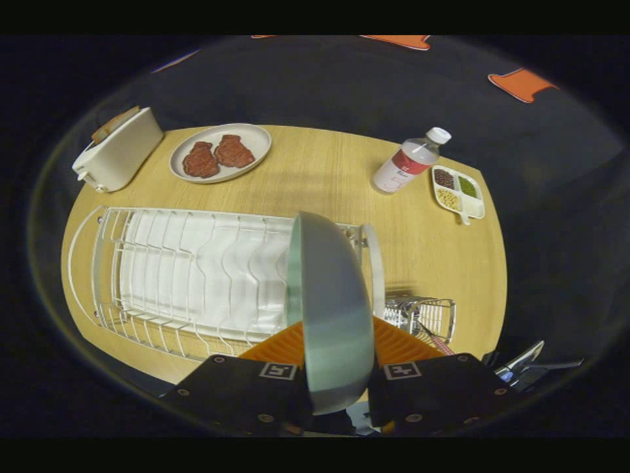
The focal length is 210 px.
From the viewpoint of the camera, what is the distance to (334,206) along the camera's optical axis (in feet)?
1.229

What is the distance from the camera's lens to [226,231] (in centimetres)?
32.9

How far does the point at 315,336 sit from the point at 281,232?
0.273 metres

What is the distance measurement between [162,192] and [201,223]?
0.137 meters

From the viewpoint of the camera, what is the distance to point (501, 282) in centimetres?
36.7

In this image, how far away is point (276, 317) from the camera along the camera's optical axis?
0.987 feet

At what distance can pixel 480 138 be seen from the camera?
0.389m

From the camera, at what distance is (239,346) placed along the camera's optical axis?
0.286m

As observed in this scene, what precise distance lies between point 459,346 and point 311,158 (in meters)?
0.544

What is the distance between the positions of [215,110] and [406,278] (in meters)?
0.600

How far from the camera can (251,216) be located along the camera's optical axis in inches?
13.02

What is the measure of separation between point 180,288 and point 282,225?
0.209m

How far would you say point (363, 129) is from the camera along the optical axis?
0.445 meters

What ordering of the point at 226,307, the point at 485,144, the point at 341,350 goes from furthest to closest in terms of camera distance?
the point at 485,144 → the point at 226,307 → the point at 341,350

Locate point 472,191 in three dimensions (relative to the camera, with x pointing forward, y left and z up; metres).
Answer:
(0.411, -0.379, 0.132)

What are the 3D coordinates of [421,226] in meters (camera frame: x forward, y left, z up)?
(0.383, -0.207, 0.023)

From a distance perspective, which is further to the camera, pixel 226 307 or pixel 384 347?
pixel 226 307

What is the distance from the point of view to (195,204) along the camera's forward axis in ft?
1.124

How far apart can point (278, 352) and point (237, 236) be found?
0.879ft

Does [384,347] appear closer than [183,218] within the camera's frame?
Yes

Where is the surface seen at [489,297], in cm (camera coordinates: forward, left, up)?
(35.5, -39.7, -15.8)

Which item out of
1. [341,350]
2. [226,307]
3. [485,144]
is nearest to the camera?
[341,350]

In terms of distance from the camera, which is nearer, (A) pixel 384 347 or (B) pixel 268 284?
(A) pixel 384 347
